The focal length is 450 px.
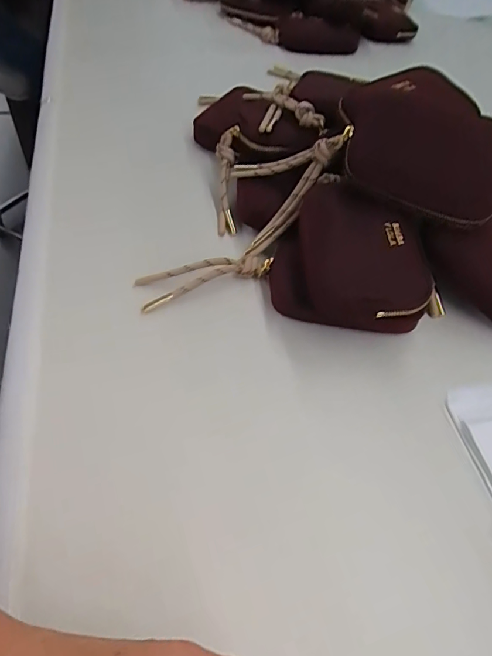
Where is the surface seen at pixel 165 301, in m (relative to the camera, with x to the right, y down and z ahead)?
(-0.060, -0.020, 0.337)

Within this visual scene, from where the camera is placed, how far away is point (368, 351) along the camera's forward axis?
1.089 ft

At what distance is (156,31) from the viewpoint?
72.7 cm

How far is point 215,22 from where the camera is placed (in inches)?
27.01

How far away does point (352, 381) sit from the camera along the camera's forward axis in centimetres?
33.0

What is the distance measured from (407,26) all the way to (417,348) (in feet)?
2.008

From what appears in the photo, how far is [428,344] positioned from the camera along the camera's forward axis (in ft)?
1.089

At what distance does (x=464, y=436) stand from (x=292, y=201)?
0.211m

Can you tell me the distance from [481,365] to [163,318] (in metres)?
0.234

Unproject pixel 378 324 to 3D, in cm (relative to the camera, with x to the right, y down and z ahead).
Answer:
(9.7, -0.2, 33.3)

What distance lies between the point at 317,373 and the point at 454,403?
0.309 feet

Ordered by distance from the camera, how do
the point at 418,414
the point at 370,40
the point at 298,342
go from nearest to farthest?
the point at 418,414, the point at 298,342, the point at 370,40

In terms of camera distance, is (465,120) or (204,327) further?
(465,120)

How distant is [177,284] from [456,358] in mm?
212

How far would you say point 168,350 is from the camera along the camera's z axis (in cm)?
34.4

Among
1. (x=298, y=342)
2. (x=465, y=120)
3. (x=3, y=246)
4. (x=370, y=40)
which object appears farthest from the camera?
(x=3, y=246)

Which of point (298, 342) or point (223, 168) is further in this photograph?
point (223, 168)

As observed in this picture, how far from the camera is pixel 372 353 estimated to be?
0.330 meters

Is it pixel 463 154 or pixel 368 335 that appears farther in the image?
pixel 463 154

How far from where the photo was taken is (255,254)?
0.366m

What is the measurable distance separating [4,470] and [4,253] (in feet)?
4.160

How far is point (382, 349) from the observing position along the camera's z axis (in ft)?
1.084

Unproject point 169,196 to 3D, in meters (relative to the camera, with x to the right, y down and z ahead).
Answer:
(-0.074, -0.128, 0.441)
